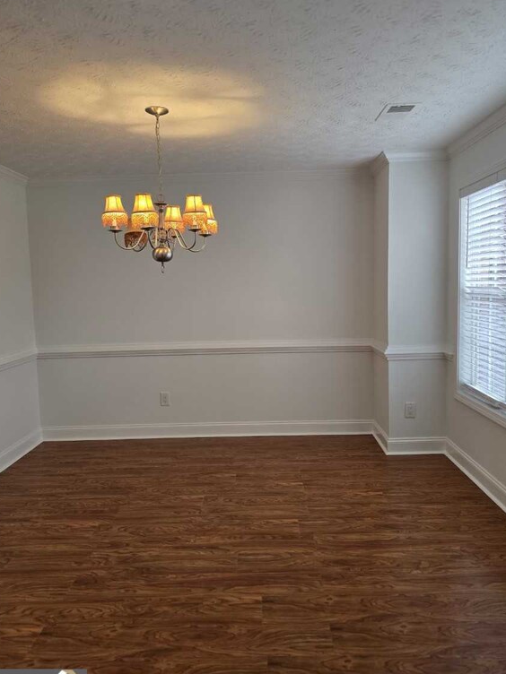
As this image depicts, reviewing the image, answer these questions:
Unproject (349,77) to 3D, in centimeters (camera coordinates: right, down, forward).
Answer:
(50, -135, 225)

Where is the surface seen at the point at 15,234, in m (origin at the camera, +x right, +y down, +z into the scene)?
(-2.20, -0.96, 4.10)

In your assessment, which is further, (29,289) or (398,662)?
(29,289)

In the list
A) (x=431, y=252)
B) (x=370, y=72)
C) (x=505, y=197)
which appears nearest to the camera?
(x=370, y=72)

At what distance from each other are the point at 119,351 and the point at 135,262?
2.95 ft

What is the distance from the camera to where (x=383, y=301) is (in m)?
3.93

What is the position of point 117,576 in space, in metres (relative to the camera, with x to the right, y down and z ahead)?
(-0.71, 1.26, 2.36)

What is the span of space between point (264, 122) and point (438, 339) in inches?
90.9

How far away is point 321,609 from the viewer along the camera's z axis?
2089 millimetres

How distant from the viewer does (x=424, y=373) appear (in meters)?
3.86

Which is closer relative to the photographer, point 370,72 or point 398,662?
point 398,662

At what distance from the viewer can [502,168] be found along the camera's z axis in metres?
2.79

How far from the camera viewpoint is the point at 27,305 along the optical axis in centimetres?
429

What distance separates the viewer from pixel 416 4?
5.37ft

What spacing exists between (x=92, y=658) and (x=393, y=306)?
3139 mm

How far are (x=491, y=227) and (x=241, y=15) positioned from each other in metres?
2.22

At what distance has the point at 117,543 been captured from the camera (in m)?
2.67

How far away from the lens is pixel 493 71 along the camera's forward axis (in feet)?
7.24

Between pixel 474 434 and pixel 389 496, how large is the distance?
84 centimetres

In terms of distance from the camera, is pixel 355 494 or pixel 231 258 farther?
pixel 231 258

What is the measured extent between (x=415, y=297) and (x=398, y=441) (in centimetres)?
128

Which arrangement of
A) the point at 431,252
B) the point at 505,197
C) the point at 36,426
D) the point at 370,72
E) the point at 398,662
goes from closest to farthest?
the point at 398,662
the point at 370,72
the point at 505,197
the point at 431,252
the point at 36,426

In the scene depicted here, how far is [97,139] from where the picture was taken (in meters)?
3.14
